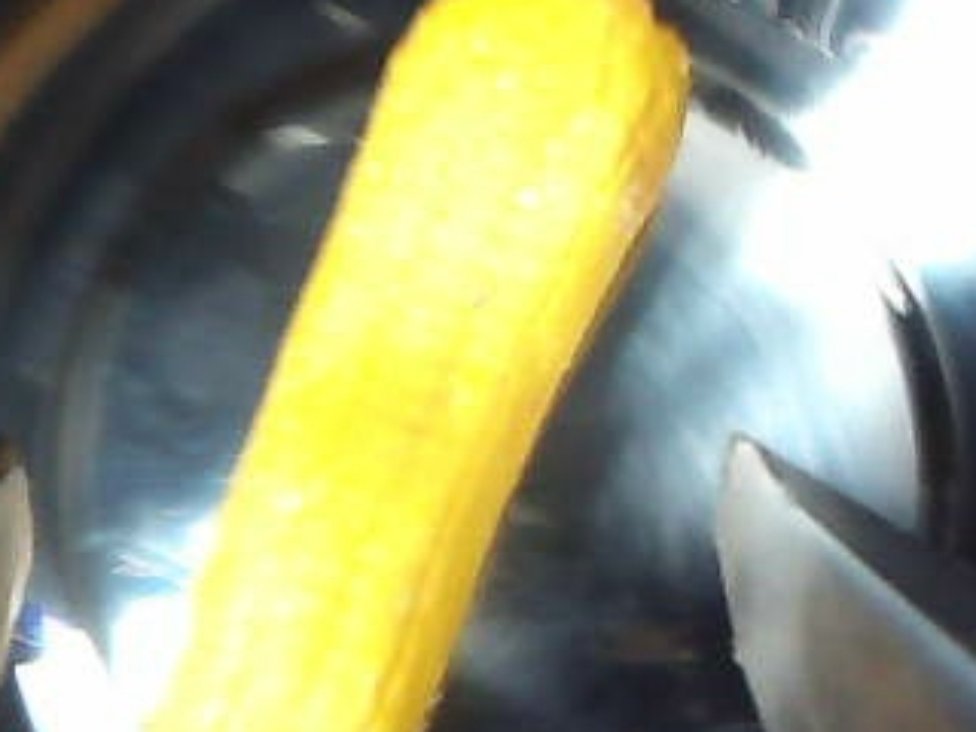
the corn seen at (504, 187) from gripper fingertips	4.8 centimetres.
